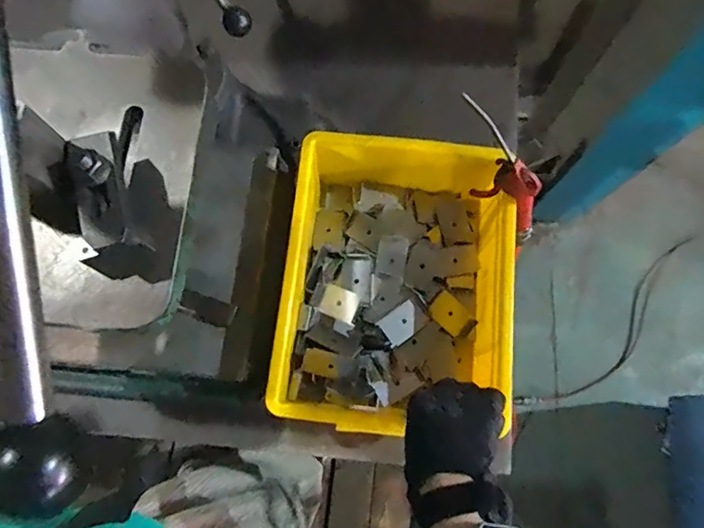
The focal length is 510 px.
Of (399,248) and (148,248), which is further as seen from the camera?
(399,248)

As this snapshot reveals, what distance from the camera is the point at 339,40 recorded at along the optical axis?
0.781 metres

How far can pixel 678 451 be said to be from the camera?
1183 millimetres

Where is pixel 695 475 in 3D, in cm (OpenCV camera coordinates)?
(75.0, 46.2, 111.4)

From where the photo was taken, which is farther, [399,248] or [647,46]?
[647,46]

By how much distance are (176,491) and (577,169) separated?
1026 mm

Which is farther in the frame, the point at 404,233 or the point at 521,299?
the point at 521,299

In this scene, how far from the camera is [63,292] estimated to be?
413 mm

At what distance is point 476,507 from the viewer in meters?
0.366

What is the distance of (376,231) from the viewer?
69.1 centimetres

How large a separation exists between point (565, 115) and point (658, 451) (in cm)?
85.9

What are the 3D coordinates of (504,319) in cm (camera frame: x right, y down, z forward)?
(17.1, 6.2, 57.4)

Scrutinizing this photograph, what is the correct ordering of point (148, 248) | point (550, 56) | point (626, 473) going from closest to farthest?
1. point (148, 248)
2. point (626, 473)
3. point (550, 56)

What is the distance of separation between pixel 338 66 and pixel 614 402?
42.54 inches

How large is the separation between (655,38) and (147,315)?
1.085 meters

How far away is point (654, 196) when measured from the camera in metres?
1.455

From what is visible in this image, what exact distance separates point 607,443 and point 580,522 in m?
0.201

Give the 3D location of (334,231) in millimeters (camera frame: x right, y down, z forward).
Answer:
(-24, -45, 693)

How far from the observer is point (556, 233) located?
1.472 metres

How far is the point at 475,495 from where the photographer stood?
1.219 ft

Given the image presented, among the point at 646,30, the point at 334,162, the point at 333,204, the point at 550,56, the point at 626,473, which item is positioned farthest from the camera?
the point at 550,56

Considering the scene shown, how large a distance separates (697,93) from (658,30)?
8.59 inches

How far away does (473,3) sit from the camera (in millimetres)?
815
